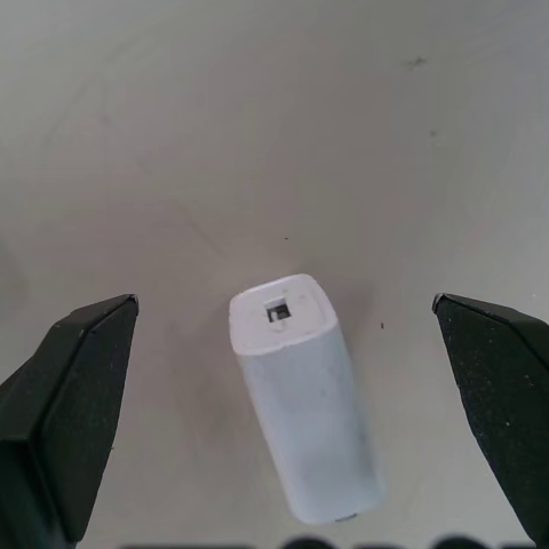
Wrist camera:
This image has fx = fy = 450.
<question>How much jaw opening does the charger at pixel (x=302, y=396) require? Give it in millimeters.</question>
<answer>Roughly 22 mm.</answer>
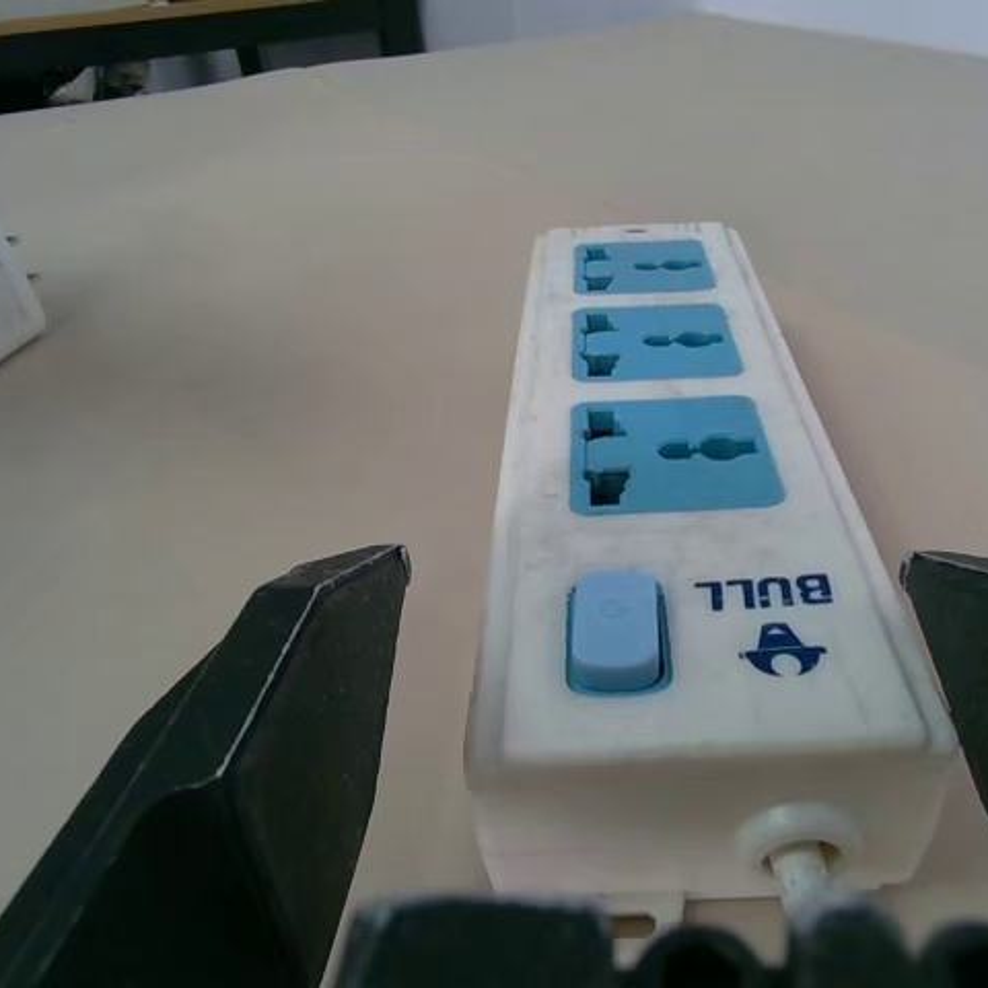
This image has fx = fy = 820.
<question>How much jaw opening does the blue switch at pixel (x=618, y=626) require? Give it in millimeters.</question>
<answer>Roughly 12 mm.</answer>
